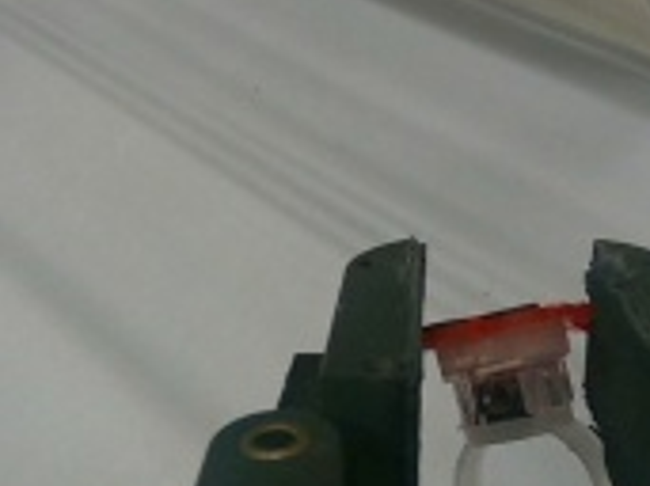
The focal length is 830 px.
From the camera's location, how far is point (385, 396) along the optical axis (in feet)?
0.243

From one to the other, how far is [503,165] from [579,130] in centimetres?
2.2

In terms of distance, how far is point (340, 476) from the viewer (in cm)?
6.6

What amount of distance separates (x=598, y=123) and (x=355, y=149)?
0.213ft

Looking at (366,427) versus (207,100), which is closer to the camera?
(366,427)

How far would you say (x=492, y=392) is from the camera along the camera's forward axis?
0.090 m

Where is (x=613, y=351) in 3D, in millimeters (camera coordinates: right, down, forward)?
(31, 12, 86)

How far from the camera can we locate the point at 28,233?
24.6 centimetres

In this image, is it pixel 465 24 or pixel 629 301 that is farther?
pixel 465 24

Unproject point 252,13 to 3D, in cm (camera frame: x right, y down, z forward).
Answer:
(-2.2, -7.3, 27.0)

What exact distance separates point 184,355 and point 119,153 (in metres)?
0.075

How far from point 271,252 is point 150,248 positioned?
36 mm

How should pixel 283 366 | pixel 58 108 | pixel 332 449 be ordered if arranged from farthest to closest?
pixel 58 108
pixel 283 366
pixel 332 449

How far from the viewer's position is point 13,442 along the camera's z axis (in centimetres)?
20.9

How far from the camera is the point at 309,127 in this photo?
0.236 m

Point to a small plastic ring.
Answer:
(522,446)

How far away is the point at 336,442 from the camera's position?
2.78 inches

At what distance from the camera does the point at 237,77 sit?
25.6 cm
